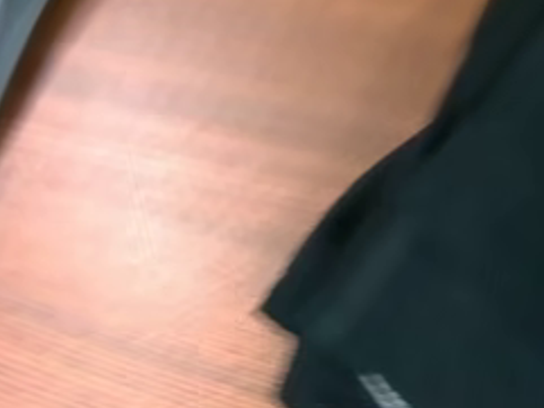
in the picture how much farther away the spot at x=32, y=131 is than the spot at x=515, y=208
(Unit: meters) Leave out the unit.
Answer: 0.057
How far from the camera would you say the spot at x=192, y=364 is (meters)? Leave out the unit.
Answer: 0.280
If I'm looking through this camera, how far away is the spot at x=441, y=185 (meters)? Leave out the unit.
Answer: 0.263
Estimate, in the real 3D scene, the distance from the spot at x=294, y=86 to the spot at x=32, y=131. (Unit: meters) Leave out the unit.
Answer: 0.106
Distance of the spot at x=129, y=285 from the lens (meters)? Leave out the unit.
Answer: 0.292
